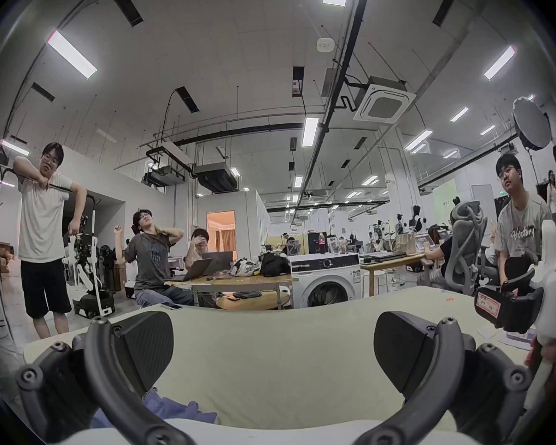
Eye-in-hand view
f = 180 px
[INFO] the point at x=395, y=192 z-depth: 5.84m
[INFO] lens-to-point at x=314, y=340 distance: 0.62m
[INFO] the point at x=232, y=185 distance from viewpoint: 6.30m
[INFO] d(the point at x=232, y=185, the point at x=205, y=246): 4.83m
[INFO] camera range to the point at x=346, y=134: 6.60m
[INFO] lens-to-point at x=303, y=367 distance: 0.44m
[INFO] the point at x=205, y=246 distance to camera: 1.83m
[INFO] the point at x=335, y=273 camera range: 1.37m
